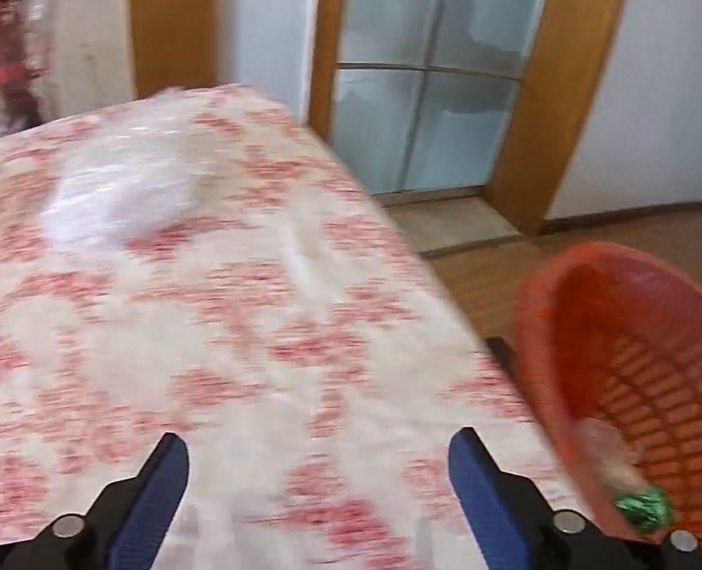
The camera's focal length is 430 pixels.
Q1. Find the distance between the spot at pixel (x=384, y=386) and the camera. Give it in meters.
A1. 0.177

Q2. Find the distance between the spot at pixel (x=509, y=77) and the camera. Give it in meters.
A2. 1.441

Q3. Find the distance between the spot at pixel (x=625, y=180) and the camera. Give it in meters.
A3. 1.737

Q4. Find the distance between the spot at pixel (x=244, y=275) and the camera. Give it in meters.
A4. 0.211

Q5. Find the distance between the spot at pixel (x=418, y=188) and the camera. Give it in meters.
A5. 1.663

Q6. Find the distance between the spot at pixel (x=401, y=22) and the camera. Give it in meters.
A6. 1.139

